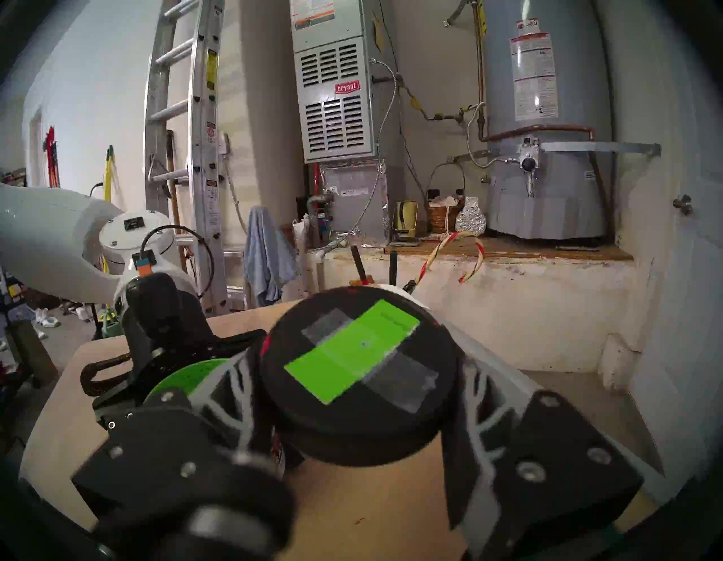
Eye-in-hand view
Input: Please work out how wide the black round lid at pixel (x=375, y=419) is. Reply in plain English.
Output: Just about 0.064 metres.
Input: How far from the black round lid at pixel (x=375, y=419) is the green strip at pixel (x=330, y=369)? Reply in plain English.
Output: It's about 0.023 metres.
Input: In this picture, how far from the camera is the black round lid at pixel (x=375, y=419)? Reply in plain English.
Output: Maybe 0.073 metres.
